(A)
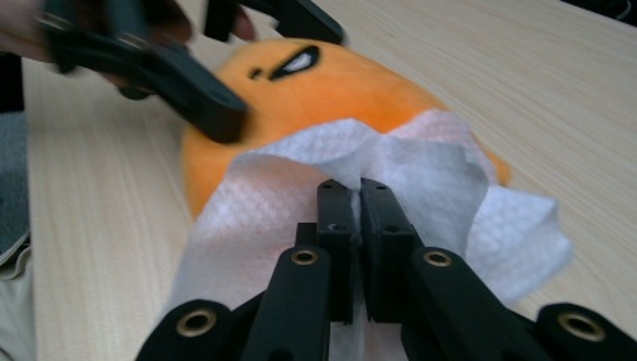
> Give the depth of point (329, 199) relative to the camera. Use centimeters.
The camera is separated from point (329, 199) by 9 cm.
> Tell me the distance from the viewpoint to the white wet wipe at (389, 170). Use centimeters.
The camera sees the white wet wipe at (389, 170) at a depth of 12 cm.
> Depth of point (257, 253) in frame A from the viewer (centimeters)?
Point (257, 253) in frame A appears at a camera distance of 11 cm.
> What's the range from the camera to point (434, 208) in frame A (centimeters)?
Seen from the camera, point (434, 208) in frame A lies at a depth of 11 cm.
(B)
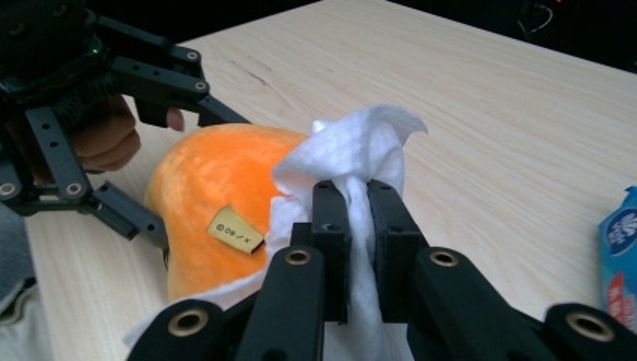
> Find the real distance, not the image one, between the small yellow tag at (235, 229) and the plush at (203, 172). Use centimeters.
The straight-line distance between the small yellow tag at (235, 229) and the plush at (203, 172) is 3 cm.
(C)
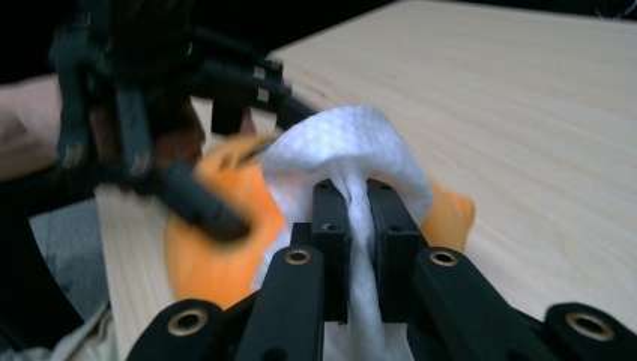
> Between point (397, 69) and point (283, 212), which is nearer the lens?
Between point (283, 212) and point (397, 69), the one that comes first in depth is point (283, 212).
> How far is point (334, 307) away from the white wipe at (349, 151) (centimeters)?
The distance separating point (334, 307) and the white wipe at (349, 151) is roughly 4 cm.
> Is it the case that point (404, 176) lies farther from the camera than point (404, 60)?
no
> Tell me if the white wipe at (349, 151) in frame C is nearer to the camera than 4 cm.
no
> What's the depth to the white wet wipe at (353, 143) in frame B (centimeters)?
The white wet wipe at (353, 143) in frame B sits 11 cm from the camera.
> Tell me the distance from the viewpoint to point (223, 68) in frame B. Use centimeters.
From the lens, point (223, 68) in frame B is about 44 cm away.
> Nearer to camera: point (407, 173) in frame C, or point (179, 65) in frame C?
Of point (179, 65) in frame C and point (407, 173) in frame C, the one nearer the lens is point (407, 173) in frame C.
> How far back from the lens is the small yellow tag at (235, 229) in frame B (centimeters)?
The distance between the lens and the small yellow tag at (235, 229) in frame B is 11 cm.
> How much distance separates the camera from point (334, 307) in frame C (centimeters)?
The z-distance from the camera to point (334, 307) in frame C is 7 cm.
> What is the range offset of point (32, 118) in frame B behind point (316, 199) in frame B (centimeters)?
Along the optical axis, point (32, 118) in frame B is offset behind point (316, 199) in frame B by 6 cm.
